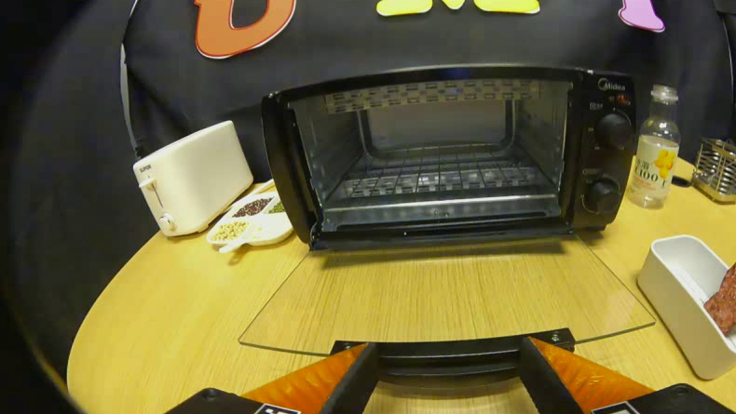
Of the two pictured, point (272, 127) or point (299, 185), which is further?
point (299, 185)

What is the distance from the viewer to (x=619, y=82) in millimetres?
153

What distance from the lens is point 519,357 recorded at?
12.0 centimetres

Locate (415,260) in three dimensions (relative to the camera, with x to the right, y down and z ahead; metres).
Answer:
(0.045, 0.058, 0.278)

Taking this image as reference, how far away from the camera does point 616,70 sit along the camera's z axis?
1.325 feet

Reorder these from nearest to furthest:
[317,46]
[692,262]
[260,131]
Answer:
1. [692,262]
2. [317,46]
3. [260,131]

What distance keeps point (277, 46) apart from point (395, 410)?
0.66m

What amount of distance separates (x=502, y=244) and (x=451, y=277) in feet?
0.23

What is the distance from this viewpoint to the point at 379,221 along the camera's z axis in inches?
11.56

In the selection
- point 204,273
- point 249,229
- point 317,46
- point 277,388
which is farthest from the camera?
point 317,46

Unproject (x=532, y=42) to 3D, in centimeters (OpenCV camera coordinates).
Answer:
(28.6, -37.7, 43.0)

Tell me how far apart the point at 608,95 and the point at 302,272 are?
33.9cm

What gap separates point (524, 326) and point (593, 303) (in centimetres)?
6.3

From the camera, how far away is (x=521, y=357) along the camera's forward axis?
4.64 inches

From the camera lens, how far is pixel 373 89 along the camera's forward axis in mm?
220

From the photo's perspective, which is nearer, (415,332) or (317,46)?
(415,332)

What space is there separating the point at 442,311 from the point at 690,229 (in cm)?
32.3

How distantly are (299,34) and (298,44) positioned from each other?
2.4cm

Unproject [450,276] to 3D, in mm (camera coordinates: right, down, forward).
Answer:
(70, 70, 245)

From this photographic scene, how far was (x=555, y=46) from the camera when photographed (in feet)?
1.38

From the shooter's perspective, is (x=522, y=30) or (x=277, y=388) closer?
(x=277, y=388)

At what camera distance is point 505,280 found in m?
0.22

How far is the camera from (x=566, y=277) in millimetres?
202
